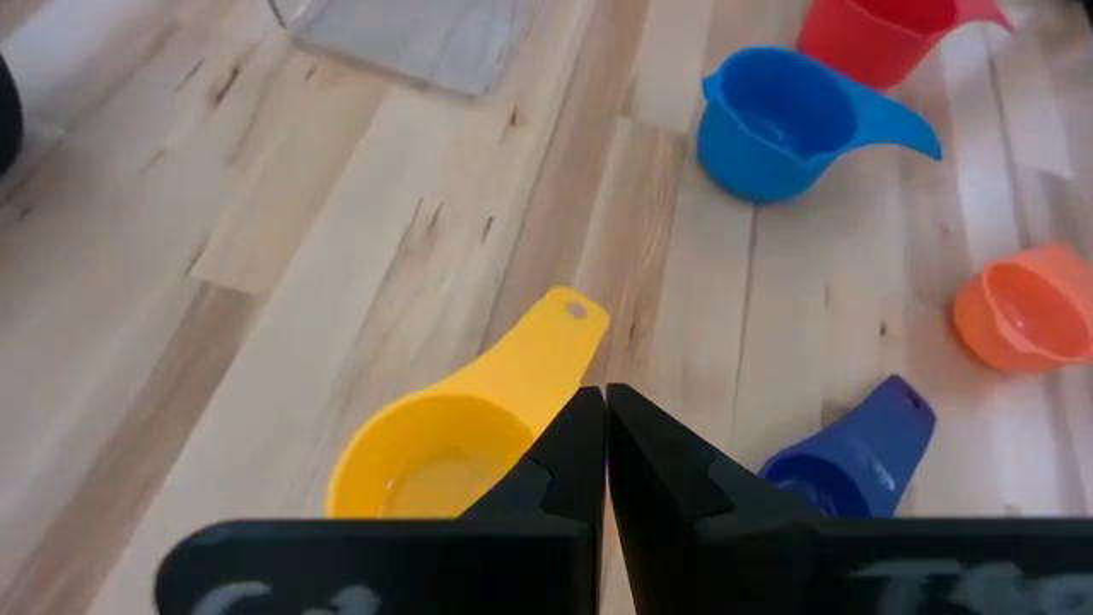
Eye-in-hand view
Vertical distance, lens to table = 0.24 metres
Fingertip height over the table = 0.13 metres
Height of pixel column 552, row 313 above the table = 0.04 metres
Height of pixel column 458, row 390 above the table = 0.05 metres
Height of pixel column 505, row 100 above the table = 0.00 metres
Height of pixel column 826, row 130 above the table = 0.03 metres
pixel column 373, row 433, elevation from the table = 0.04 metres
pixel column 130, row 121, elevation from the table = 0.00 metres
